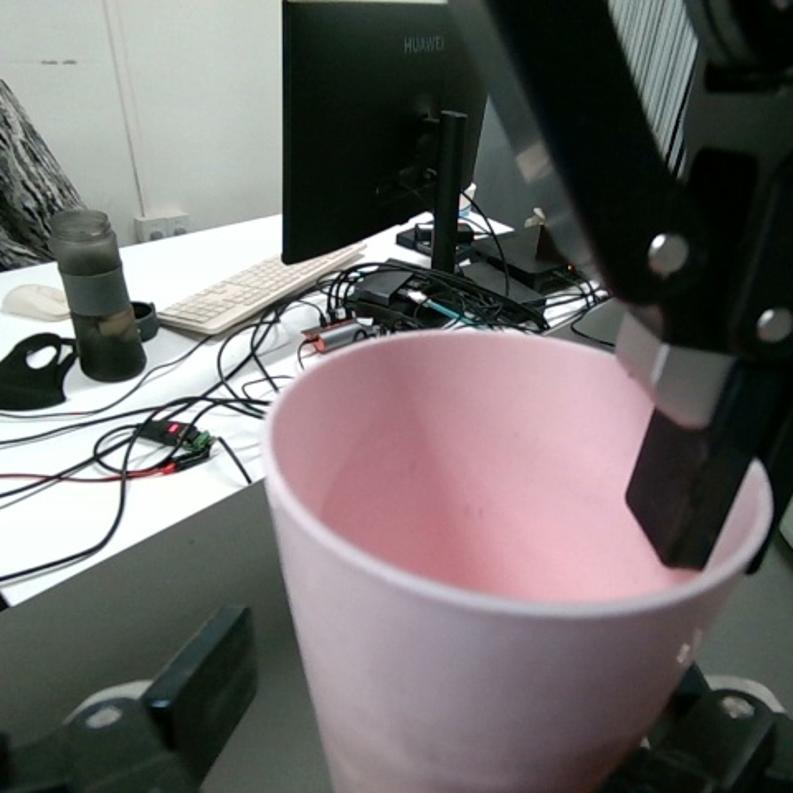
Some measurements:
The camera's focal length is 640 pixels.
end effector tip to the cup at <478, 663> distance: 86 mm
